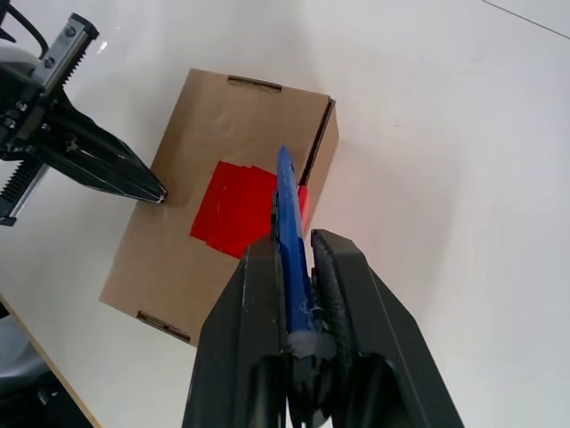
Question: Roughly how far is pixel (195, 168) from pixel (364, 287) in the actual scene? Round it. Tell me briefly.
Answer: About 13 cm apart.

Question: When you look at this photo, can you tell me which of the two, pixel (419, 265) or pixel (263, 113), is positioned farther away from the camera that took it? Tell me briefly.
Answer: My answer is pixel (419, 265).

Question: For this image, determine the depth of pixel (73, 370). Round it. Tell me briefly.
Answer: Pixel (73, 370) sits about 25 cm away.

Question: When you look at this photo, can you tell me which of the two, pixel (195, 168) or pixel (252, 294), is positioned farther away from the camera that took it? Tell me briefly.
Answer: Pixel (195, 168).

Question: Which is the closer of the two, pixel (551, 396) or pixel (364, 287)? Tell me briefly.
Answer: The closer one is pixel (364, 287).

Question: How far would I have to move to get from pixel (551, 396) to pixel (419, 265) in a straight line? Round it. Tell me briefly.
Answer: Straight line: 9 cm.

